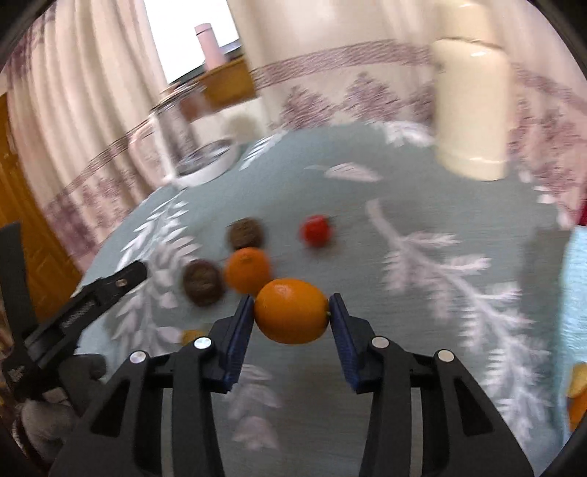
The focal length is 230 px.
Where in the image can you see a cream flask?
(471, 110)

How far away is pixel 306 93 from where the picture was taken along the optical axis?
0.437 metres

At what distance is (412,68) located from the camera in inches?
12.78

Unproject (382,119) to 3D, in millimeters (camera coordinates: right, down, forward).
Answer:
(203, -276, 423)

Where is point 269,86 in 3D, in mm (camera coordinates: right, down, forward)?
(-47, -337, 405)

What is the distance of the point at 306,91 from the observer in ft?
1.423

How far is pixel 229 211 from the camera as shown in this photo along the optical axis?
0.958ft

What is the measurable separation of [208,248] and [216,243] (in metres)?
0.011

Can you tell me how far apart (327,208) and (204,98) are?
33.2 cm

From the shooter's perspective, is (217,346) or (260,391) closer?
(217,346)

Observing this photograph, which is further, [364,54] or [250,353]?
[364,54]

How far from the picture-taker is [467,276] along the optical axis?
0.451 feet

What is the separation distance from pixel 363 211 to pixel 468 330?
0.152 m

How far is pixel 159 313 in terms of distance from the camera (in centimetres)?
19.9

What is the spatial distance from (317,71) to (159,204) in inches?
17.41

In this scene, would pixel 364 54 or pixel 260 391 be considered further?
pixel 364 54

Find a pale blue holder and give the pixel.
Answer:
(576, 294)

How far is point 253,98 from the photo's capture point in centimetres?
49.3

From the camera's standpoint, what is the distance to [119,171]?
0.634 meters
